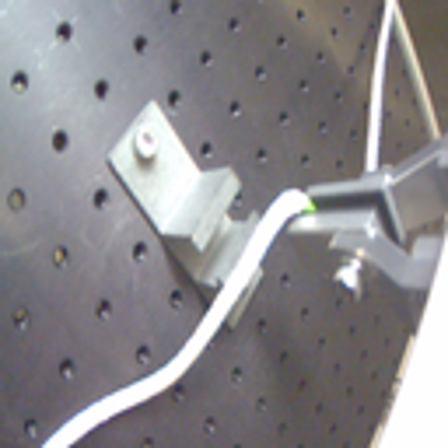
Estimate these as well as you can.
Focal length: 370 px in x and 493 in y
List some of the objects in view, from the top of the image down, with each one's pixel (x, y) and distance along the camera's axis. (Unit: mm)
1. metal screw: [145, 145], 146 mm
2. silver metal bracket: [187, 204], 154 mm

